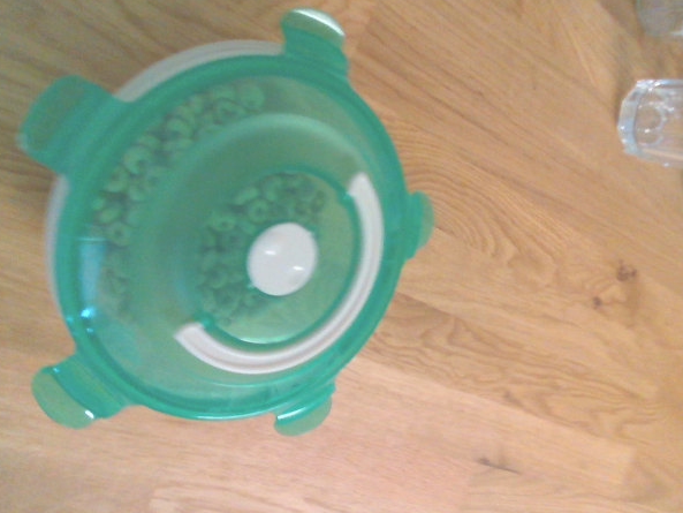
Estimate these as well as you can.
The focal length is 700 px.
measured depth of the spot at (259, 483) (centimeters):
45.7
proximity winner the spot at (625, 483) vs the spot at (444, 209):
spot at (444, 209)
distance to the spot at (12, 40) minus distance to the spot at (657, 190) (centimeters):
-29.0
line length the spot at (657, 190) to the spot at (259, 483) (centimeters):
42.1
